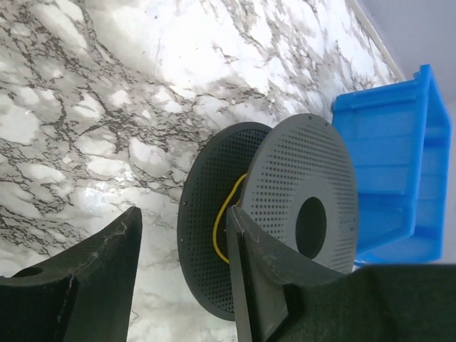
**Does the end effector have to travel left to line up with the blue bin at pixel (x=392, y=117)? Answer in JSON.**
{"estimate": false}

